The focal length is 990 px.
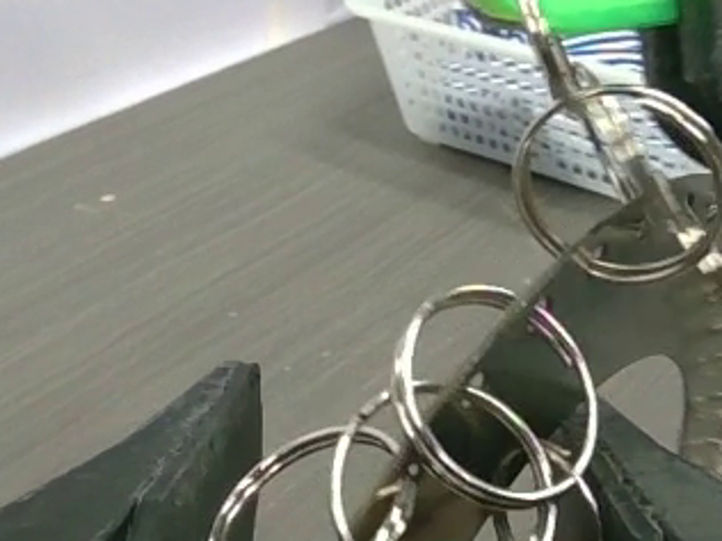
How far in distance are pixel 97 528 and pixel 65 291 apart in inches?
19.71

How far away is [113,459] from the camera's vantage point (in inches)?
4.12

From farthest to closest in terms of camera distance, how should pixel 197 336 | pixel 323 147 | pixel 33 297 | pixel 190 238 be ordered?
1. pixel 323 147
2. pixel 190 238
3. pixel 33 297
4. pixel 197 336

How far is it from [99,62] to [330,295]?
33.6 cm

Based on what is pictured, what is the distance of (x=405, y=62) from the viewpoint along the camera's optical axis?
25.47 inches

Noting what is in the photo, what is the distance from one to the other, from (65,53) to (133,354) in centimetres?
32.7

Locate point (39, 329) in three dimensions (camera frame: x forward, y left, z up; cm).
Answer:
(53.6, 17.1, -3.2)

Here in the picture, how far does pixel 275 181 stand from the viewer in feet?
2.168

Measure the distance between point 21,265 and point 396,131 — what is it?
0.279 m

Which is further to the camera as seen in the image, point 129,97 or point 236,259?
point 129,97

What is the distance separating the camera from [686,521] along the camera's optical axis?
8.4cm

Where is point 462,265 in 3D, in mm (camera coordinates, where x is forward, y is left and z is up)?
(571, -59, 3)

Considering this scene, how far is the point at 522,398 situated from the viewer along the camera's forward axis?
11.9 centimetres

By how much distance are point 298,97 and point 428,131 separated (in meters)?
0.134

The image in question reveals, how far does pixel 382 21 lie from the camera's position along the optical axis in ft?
2.062

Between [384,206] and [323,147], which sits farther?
[323,147]

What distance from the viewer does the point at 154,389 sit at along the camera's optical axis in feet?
1.618

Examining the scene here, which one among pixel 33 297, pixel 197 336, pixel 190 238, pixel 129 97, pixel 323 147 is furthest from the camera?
pixel 129 97

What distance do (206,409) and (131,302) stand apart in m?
0.446

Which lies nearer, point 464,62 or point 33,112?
point 464,62

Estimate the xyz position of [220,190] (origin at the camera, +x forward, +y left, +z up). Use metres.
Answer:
(0.655, 0.092, 0.052)

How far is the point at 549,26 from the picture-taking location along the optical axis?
9.7cm

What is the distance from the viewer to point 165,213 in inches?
24.86
